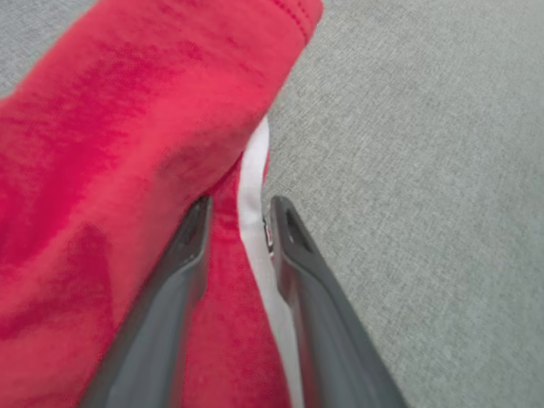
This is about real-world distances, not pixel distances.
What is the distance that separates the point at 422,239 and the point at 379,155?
0.040 m

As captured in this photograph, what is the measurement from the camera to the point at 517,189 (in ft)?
0.577

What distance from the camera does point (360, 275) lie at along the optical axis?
123 millimetres

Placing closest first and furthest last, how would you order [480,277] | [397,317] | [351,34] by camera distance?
[397,317]
[480,277]
[351,34]

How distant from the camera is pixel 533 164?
7.48 inches

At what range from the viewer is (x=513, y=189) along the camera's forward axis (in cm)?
17.5

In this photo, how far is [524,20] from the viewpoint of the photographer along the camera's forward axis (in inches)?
10.80

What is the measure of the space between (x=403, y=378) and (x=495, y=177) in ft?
0.375

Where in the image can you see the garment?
(73, 158)

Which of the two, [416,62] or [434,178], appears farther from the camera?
[416,62]

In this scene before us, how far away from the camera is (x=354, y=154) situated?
14.7 cm

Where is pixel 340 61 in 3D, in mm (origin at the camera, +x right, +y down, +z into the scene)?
(36, -76, 173)

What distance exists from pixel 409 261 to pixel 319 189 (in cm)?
4.4

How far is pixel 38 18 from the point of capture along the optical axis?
0.135 metres

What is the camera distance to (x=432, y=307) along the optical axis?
12.9 centimetres

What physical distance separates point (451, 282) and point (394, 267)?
2.6 centimetres

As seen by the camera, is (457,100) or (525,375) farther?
(457,100)

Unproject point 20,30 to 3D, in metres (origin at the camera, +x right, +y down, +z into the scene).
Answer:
(-0.114, -0.080, 0.129)
